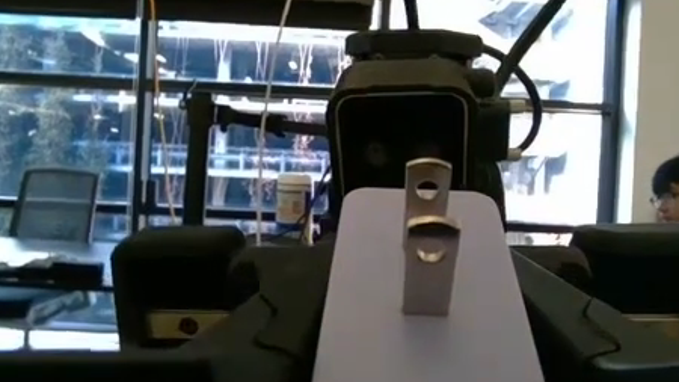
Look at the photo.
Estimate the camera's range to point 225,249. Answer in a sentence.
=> I'd estimate 157 mm.
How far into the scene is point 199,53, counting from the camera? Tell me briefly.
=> 3259 mm.
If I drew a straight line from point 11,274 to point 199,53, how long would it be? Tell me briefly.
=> 1955 mm
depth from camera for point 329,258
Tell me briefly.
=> Around 90 mm.
